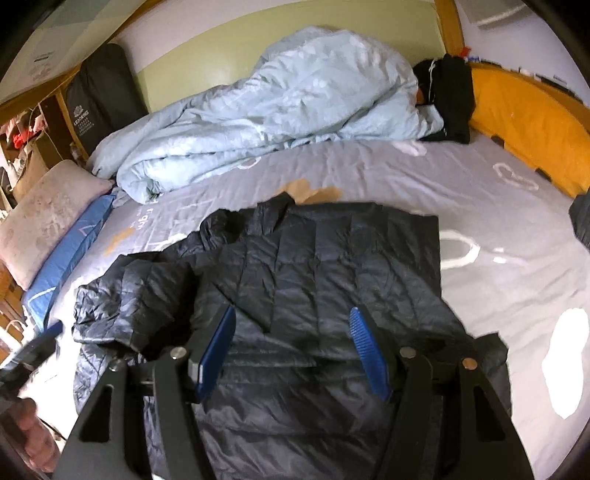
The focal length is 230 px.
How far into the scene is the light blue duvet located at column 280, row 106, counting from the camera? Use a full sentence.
Looking through the camera, the light blue duvet located at column 280, row 106 is about 52.7 centimeters away.

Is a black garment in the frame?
Yes.

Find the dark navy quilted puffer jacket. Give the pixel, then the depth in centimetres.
column 317, row 281, 23.2 centimeters

